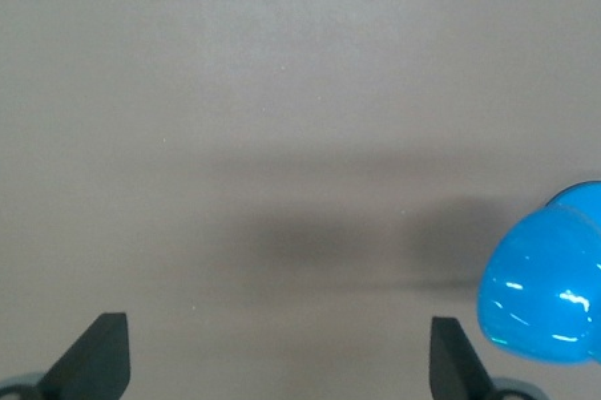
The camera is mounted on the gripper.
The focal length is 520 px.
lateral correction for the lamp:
right
